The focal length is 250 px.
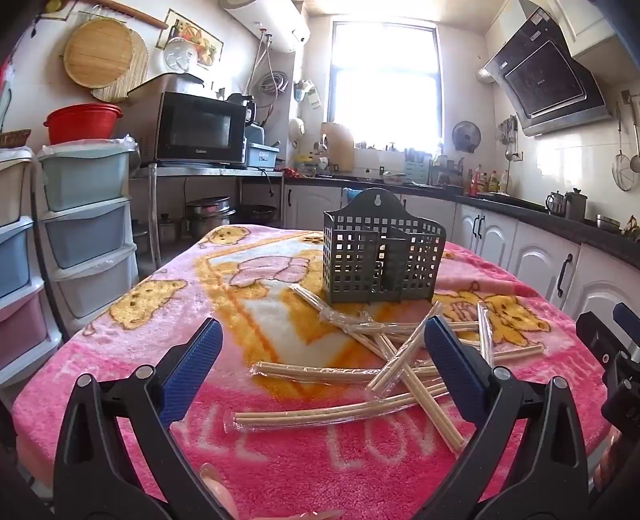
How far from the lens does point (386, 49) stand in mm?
1824

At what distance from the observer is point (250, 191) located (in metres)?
1.837

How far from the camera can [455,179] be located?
1.831 metres

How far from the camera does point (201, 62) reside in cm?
103.5

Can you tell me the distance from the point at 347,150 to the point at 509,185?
1470 mm

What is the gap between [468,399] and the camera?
6.2cm

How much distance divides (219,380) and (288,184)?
1681 millimetres

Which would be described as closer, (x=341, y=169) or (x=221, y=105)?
(x=221, y=105)

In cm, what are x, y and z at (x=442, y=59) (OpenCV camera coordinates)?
(121.6, -193.6, 163.2)

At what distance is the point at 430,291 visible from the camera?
0.361 meters

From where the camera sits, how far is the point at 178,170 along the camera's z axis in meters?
0.731

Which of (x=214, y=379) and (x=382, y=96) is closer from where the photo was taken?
(x=214, y=379)

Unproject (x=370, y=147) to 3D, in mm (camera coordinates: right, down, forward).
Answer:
(470, -999, 2104)

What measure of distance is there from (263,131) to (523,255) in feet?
5.812

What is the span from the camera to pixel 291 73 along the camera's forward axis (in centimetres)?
171.4

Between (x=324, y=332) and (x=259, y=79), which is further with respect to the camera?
(x=259, y=79)

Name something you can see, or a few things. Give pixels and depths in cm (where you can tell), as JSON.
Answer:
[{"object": "dark green perforated utensil holder", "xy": [381, 258], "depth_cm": 34.2}, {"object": "pink cartoon blanket", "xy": [279, 471]}, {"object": "counter", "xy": [119, 343], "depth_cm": 19.7}]
